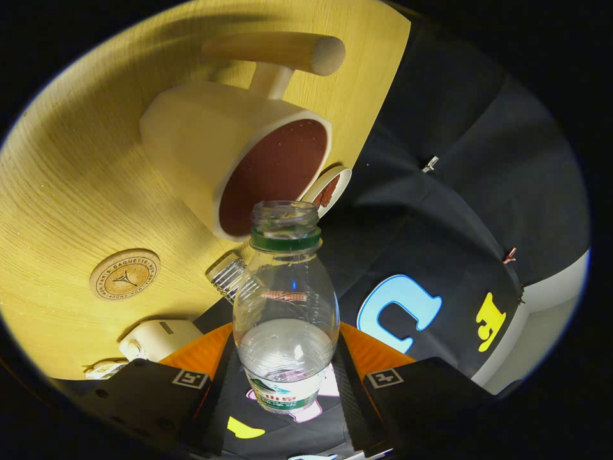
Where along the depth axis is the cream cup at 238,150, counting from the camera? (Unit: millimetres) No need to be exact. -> 61 mm.
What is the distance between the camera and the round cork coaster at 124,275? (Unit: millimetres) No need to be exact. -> 162 mm.
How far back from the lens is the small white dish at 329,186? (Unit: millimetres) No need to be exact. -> 534 mm.
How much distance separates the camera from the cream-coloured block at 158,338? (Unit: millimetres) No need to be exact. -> 228 mm.
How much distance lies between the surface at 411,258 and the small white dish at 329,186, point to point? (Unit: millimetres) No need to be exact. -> 482 mm.
